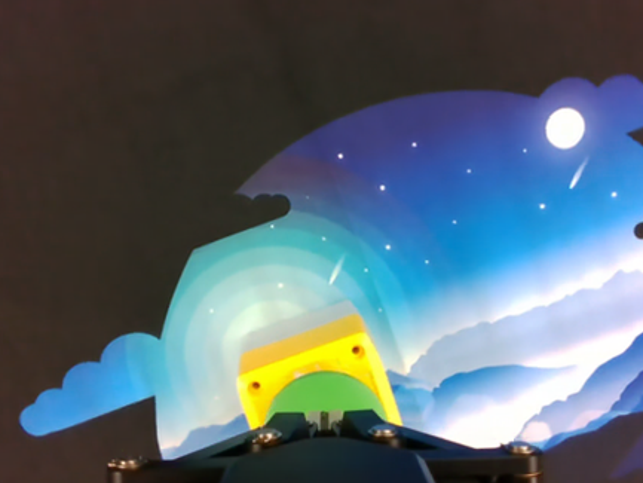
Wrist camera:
Distance of pixel <565, 217> from the lens?

0.391 m

How far away does pixel <247, 167> sit from the point where this was shot?

0.374 m

Would you say pixel <559, 388> sits under 0.5 m away from the camera? Reply YES or NO.

YES

How far is pixel <357, 266> from me, looking through this camera?

0.388 m

